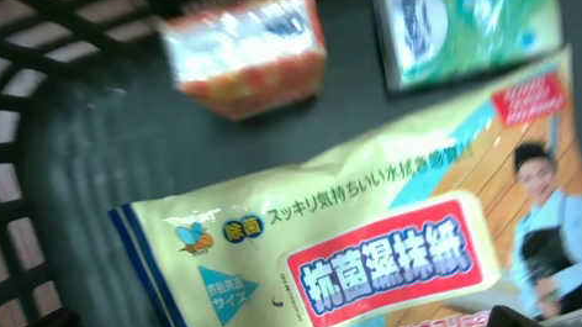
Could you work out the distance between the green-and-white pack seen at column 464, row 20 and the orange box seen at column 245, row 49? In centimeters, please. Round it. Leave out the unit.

11

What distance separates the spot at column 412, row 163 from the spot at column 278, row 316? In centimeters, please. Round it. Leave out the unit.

9

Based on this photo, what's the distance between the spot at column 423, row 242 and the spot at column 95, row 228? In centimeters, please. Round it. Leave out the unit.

17

